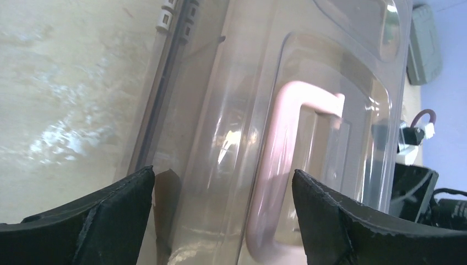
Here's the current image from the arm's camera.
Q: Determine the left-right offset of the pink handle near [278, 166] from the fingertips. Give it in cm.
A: right by 3.1
